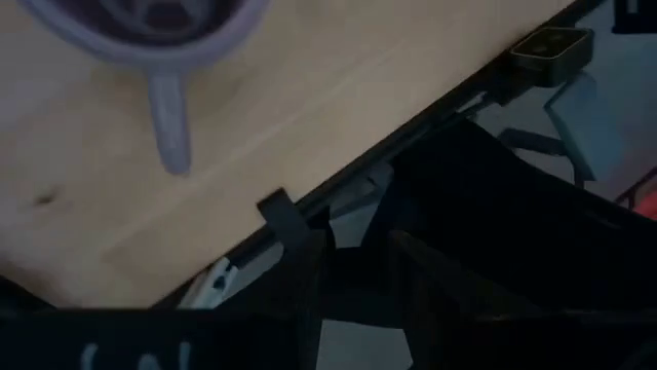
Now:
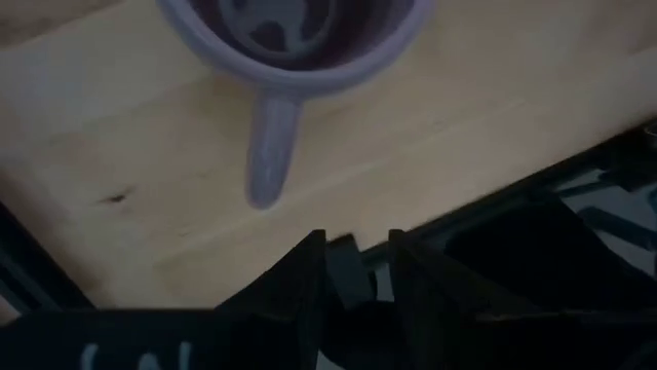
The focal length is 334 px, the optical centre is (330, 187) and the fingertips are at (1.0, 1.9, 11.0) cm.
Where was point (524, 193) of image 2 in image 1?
[429, 121]
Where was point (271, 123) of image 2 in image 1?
[161, 97]
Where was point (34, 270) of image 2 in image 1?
out of view
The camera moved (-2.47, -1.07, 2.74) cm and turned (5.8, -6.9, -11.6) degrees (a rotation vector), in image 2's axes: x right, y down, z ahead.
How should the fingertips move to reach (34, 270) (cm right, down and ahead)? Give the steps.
Match in image 1: out of view, so can't triangulate
Estimated depth ~ 19.7 cm
Right of the camera ~ -17.7 cm
Down from the camera ~ 5.0 cm
From the fingertips = (right, down, depth) - fingertips = (-17.7, 5.0, 19.7) - (1.0, 1.9, 11.0) = (-18.7, 3.1, 8.7) cm
Between the fingers? no
